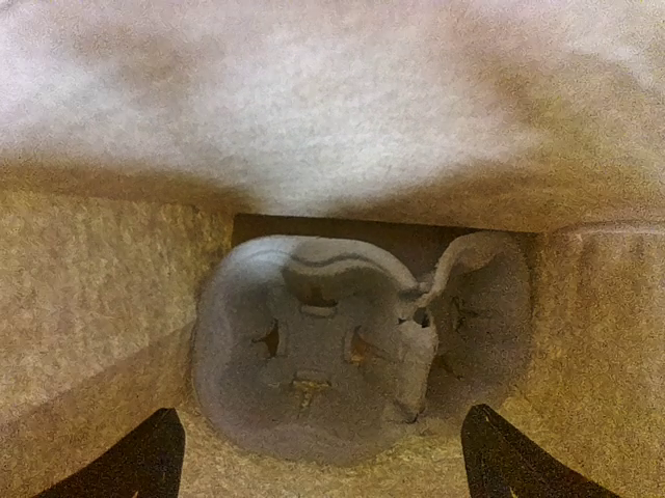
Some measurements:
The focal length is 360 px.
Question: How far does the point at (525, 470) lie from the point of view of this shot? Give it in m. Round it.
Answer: Close to 0.06 metres.

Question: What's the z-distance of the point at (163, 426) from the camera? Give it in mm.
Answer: It's roughly 83 millimetres from the lens.

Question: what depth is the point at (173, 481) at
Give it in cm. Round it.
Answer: Maybe 8 centimetres.

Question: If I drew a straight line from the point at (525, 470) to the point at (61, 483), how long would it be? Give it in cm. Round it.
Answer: 10 centimetres or so.

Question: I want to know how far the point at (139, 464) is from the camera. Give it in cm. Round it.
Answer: I'd say 7 centimetres.

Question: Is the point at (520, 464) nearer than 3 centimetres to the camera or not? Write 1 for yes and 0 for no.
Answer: 0

